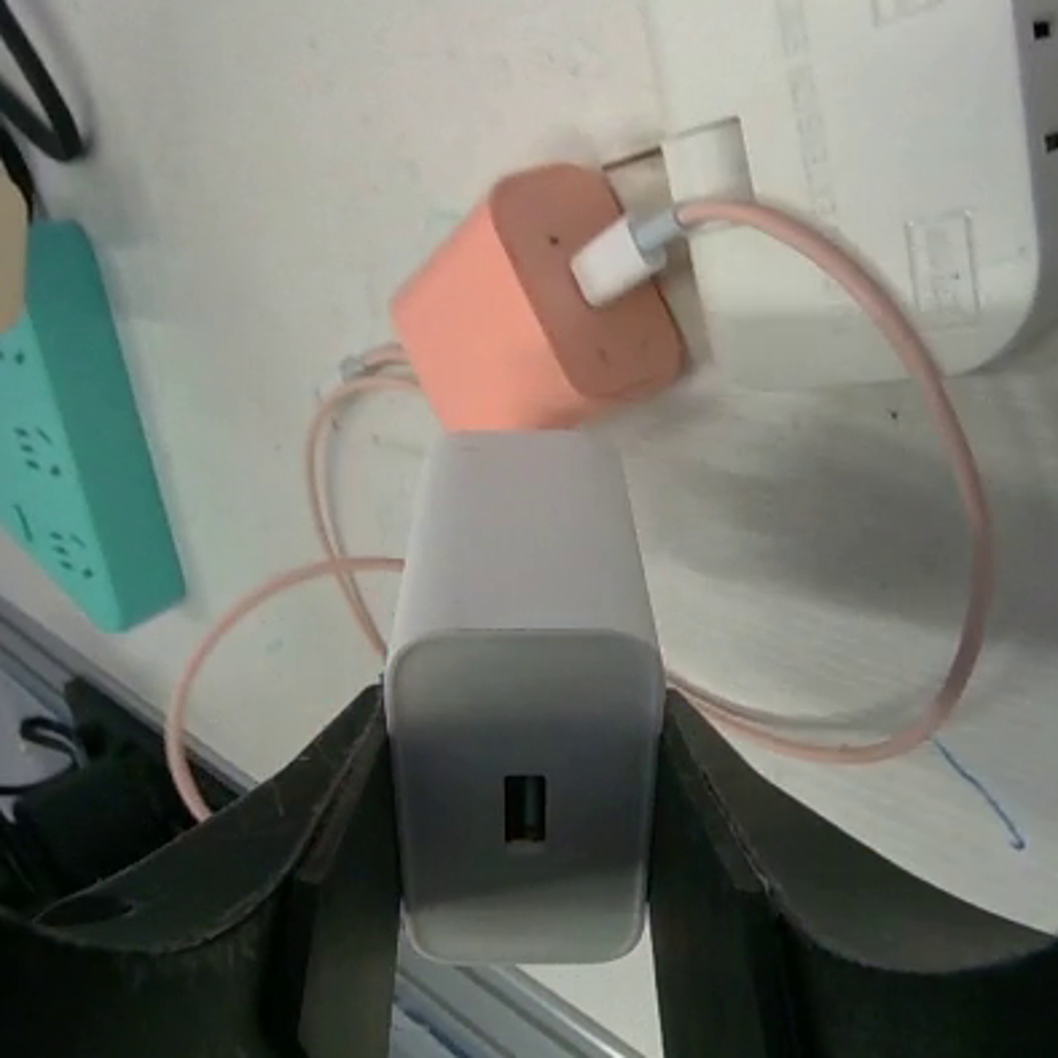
Width across the white adapter at <524, 678>, please.
Answer: 3.0 cm
Distance of the orange charger cube at <506, 342> from the lens?
Answer: 17.9 cm
What would the white adapter at <524, 678> measure tip to tip?
Answer: 7.5 cm
Distance of the teal power strip at <41, 393> from the lens?
Answer: 36.2 cm
